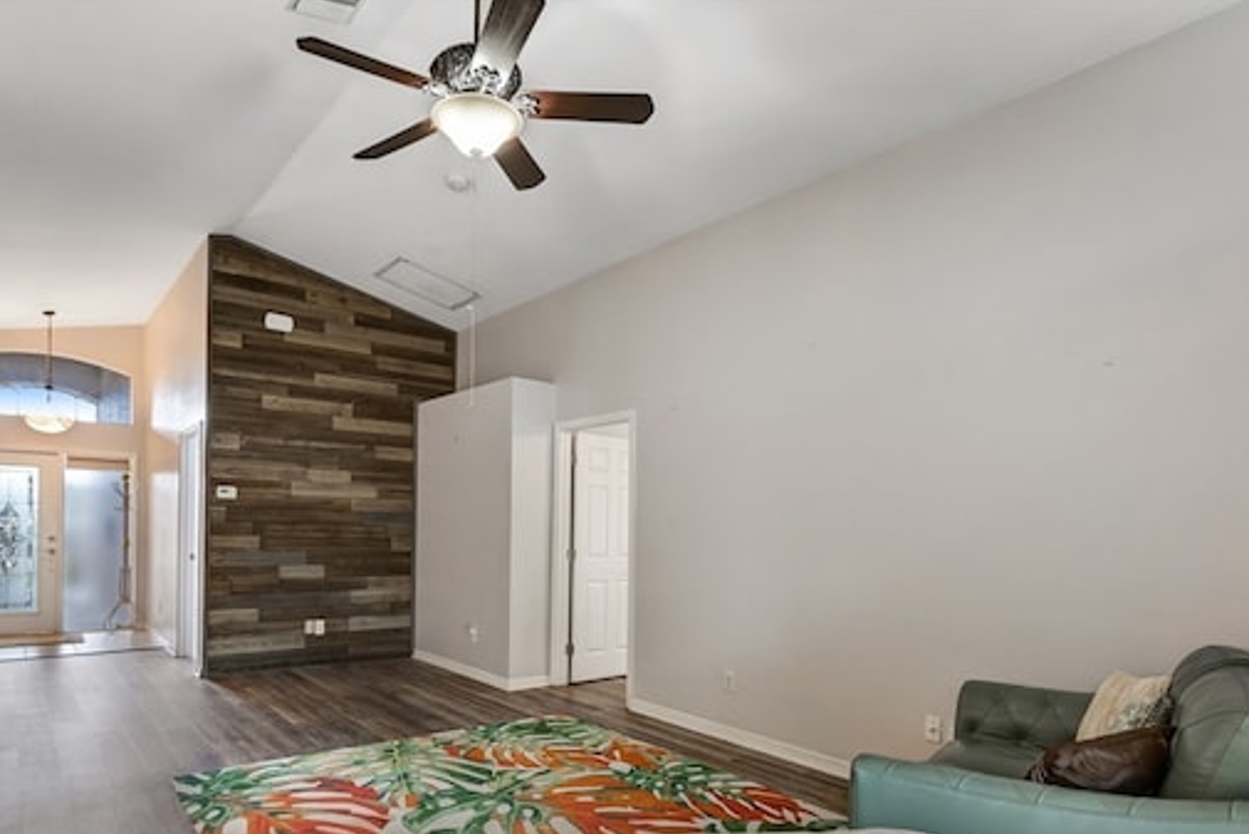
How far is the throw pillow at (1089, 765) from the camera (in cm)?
182.8
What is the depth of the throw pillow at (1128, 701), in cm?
235.9
